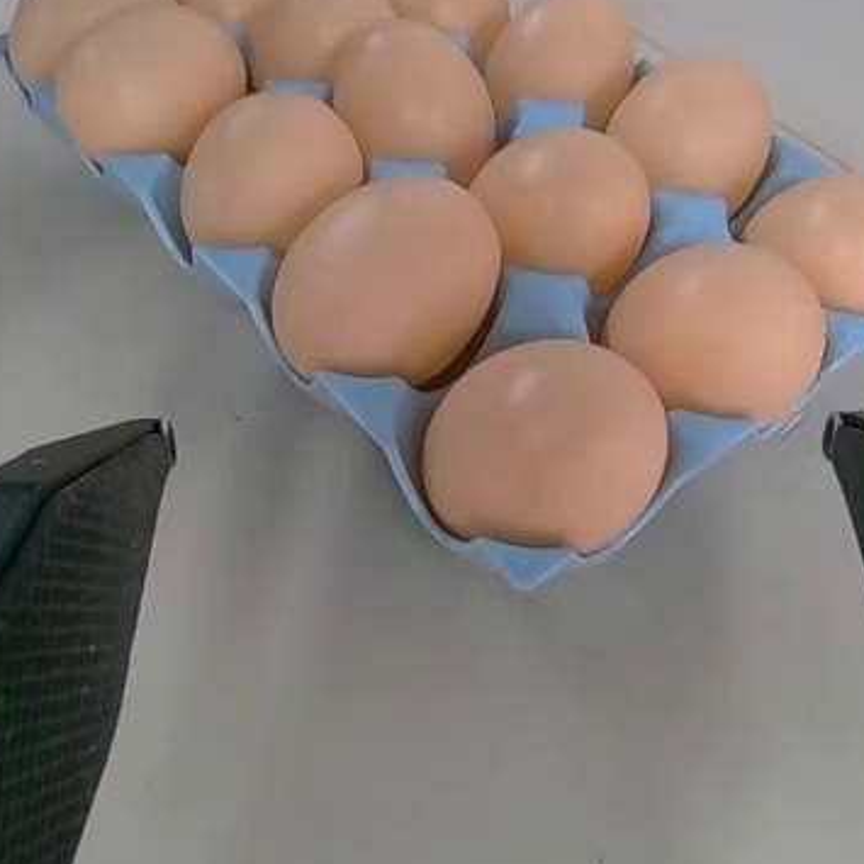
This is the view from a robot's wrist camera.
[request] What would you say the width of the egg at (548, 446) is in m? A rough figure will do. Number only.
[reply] 0.04
